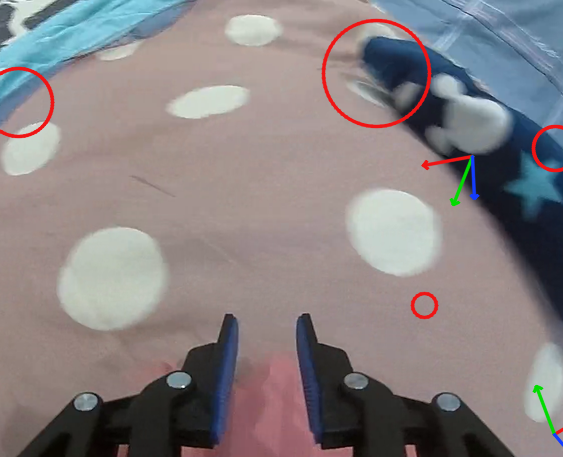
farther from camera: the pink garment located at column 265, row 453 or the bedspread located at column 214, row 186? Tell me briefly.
The bedspread.
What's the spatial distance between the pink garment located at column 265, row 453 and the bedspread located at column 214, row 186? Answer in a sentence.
My estimate is 16.6 centimetres.
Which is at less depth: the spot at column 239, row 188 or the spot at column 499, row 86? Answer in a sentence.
The spot at column 239, row 188 is nearer the lens.
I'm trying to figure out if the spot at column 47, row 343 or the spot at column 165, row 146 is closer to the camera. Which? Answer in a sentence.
The nearer one is the spot at column 47, row 343.
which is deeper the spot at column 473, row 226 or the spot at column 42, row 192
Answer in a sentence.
I'd go with the spot at column 473, row 226.
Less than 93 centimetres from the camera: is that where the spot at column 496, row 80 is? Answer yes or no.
yes
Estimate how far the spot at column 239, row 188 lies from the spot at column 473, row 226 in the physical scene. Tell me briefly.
Around 18.8 centimetres, point to point.
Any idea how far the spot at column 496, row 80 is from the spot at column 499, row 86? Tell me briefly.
Looks like 1.4 centimetres.
